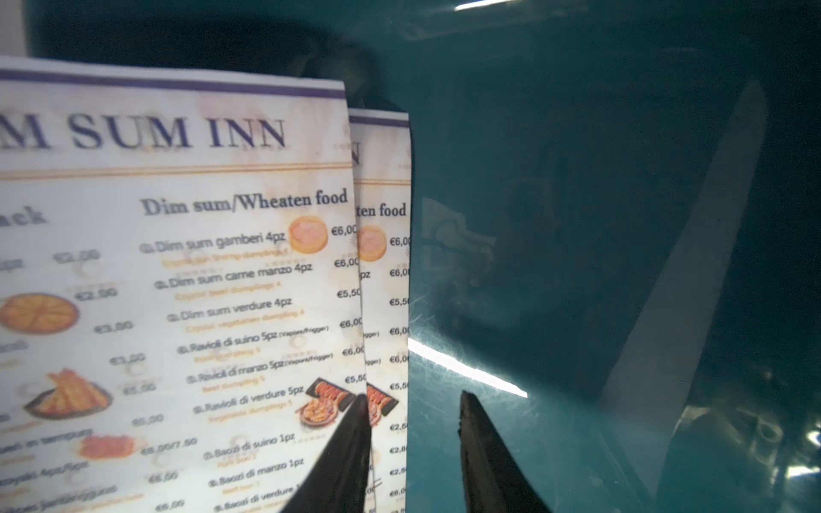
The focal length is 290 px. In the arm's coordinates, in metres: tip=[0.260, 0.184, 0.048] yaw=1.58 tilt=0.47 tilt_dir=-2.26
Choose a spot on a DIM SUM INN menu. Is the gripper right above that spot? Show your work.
DIM SUM INN menu: at (184, 360)
Where the gripper would land: (439, 365)
Gap right in the picture ≈ -0.069 m
Gap up in the picture ≈ 0.017 m
Picture right, in the arm's axes = (cos(yaw), sin(yaw)) = (cos(1.58), sin(1.58)) = (-0.009, 1.000)
Picture up, in the arm's axes = (-sin(yaw), cos(yaw)) = (-1.000, -0.009)
Move = gap right × picture right + gap up × picture up = -0.069 × (-0.009, 1.000) + 0.017 × (-1.000, -0.009) = (-0.016, -0.069) m
New position = tip + move = (0.260, 0.184) + (-0.016, -0.069) = (0.244, 0.115) m
Distance to move = √((-0.016)² + (-0.069)²) = 0.071 m
Lined up (within 0.02 m)? 0.071 ≥ 0.02, so no
